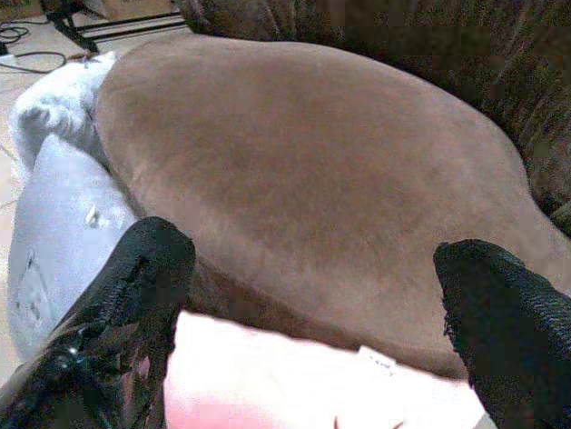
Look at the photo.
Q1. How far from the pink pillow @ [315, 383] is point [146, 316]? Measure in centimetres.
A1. The vector from point [146, 316] to the pink pillow @ [315, 383] has a length of 26.9 cm.

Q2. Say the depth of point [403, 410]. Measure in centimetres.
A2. Relative to the camera, point [403, 410] sits at a depth of 28.5 cm.

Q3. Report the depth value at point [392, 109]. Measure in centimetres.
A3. Point [392, 109] is at a depth of 49.1 cm.

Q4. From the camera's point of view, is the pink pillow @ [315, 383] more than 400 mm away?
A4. No.

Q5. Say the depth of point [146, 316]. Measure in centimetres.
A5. The range from the camera to point [146, 316] is 6.9 cm.

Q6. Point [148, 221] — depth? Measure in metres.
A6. The range from the camera to point [148, 221] is 0.094 m.

